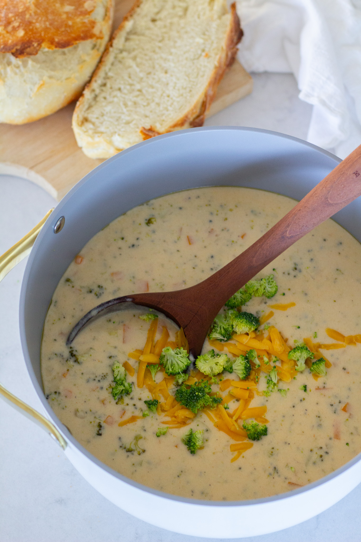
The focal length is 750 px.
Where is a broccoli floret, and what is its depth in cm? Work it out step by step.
Pixel: (196, 397)
Opposite edges: (175, 394), (221, 399)
Span in pixels = sqrt((221 - 175)^2 + (399 - 394)^2) = 46 px
Real span: about 3.3 cm
Distance from the camera = focal length * real span / span in pixels = 750 * 3.3 / 46 = 53.8 cm
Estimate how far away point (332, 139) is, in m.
0.714
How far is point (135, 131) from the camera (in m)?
0.705
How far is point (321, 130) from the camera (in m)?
0.716
